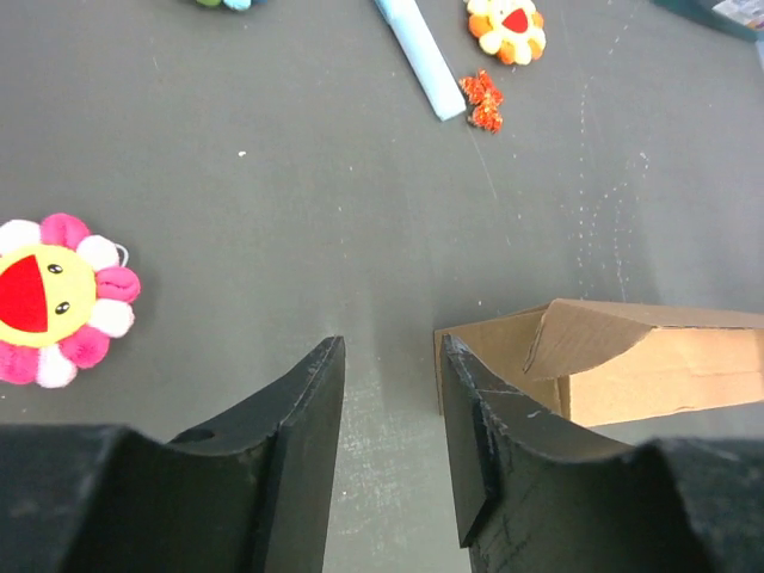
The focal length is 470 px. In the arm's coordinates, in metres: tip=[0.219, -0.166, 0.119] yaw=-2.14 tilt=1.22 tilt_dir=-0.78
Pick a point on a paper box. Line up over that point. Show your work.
Paper box: pixel (601, 363)
Spot straight below the gripper: (293, 376)
Error right in the image: about 0.082 m
Error up in the image: about -0.002 m
Image right, in the arm's axes = (cos(yaw), sin(yaw)) = (cos(-2.14), sin(-2.14)) = (-0.539, -0.842)
Image up, in the arm's axes = (-sin(yaw), cos(yaw)) = (0.842, -0.539)
Move = error right * image right + error up * image up = 0.082 * (-0.539, -0.842) + (-0.002) * (0.842, -0.539) = (-0.046, -0.068) m
Goal = tip + move = (0.219, -0.166) + (-0.046, -0.068) = (0.173, -0.234) m
Distance to move = sqrt((-0.046)^2 + (-0.068)^2) = 0.082 m
Already lined up (within 0.02 m)? 0.082 >= 0.02, so no
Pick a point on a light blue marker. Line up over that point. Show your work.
Light blue marker: pixel (423, 65)
Spot straight below the gripper: (293, 376)
Error right in the image: about 0.068 m
Error up in the image: about 0.202 m
Image right, in the arm's axes = (cos(yaw), sin(yaw)) = (cos(-2.14), sin(-2.14)) = (-0.539, -0.842)
Image up, in the arm's axes = (-sin(yaw), cos(yaw)) = (0.842, -0.539)
Move = error right * image right + error up * image up = 0.068 * (-0.539, -0.842) + 0.202 * (0.842, -0.539) = (0.133, -0.166) m
Goal = tip + move = (0.219, -0.166) + (0.133, -0.166) = (0.352, -0.332) m
Distance to move = sqrt(0.133^2 + (-0.166)^2) = 0.213 m
Already lined up (within 0.02 m)? 0.213 >= 0.02, so no
